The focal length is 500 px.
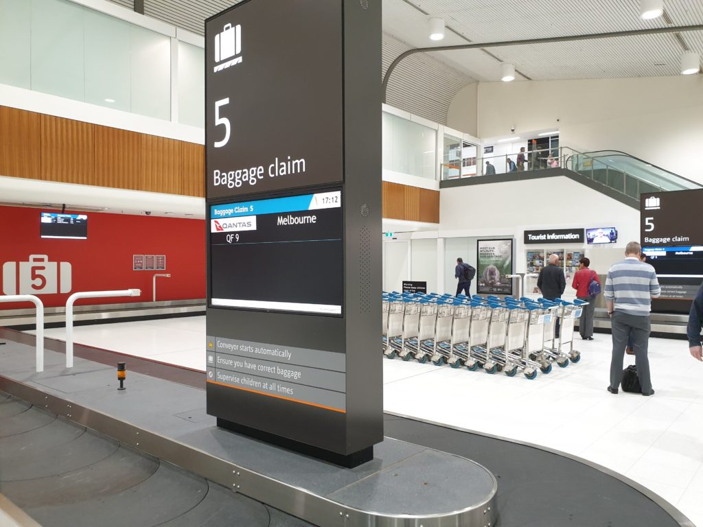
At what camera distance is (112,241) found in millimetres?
14086

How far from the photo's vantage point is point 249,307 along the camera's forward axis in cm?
323

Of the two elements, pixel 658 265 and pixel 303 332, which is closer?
pixel 303 332

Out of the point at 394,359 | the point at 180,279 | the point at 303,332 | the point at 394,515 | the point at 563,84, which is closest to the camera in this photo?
the point at 394,515

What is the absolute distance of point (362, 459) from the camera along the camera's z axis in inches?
111

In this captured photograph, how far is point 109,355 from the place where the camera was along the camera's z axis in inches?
295

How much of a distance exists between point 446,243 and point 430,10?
24.0 feet

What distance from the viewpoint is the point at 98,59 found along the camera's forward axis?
9.61m

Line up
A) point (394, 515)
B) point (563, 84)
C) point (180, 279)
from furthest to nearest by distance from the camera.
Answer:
point (563, 84)
point (180, 279)
point (394, 515)

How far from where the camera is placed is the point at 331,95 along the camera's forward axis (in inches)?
108

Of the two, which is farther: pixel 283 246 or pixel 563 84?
pixel 563 84

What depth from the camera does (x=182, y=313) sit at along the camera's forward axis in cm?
1524

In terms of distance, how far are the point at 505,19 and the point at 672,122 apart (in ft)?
24.9

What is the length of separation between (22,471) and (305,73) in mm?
3237

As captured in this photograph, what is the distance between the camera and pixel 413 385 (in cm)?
635

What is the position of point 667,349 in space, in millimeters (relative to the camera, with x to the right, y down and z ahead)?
(5811, 1584, 9273)

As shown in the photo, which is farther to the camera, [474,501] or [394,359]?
[394,359]

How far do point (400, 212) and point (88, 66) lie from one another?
378 inches

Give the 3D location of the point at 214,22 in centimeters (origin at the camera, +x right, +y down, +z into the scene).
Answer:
(-95, -167, 351)

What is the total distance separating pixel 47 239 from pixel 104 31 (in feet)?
18.6

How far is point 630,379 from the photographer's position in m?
5.92

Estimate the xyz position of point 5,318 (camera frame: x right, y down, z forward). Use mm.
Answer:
(-7948, 1252, 11578)

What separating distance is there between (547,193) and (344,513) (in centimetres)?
1464
